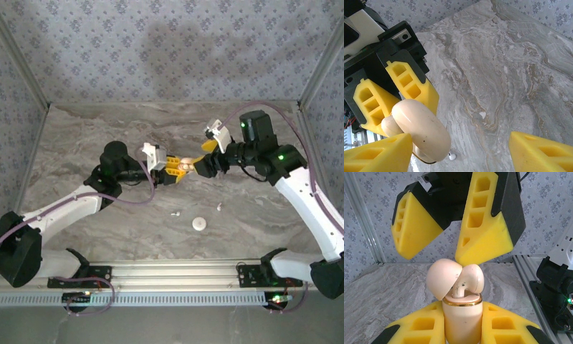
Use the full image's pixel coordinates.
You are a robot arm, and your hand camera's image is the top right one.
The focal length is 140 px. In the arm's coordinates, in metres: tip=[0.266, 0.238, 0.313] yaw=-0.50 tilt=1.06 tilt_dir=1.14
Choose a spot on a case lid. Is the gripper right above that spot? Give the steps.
Case lid: pixel (421, 129)
Where the gripper would land: (477, 169)
Offset right in the image: about -0.024 m
Offset up in the image: about 0.005 m
Image right, in the arm's axes = (cos(yaw), sin(yaw)) = (cos(-0.50), sin(-0.50)) = (0.878, -0.479)
Image up, in the arm's axes = (-sin(yaw), cos(yaw)) = (0.479, 0.878)
Move = offset right * image right + offset up * image up = -0.024 * (0.878, -0.479) + 0.005 * (0.479, 0.878) = (-0.019, 0.016) m
Goal = tip + move = (0.266, 0.238) + (-0.019, 0.016) = (0.247, 0.254) m
Length of the move = sqrt((-0.019)^2 + 0.016^2) = 0.025 m
Lined up (within 0.02 m)? 0.025 >= 0.02, so no
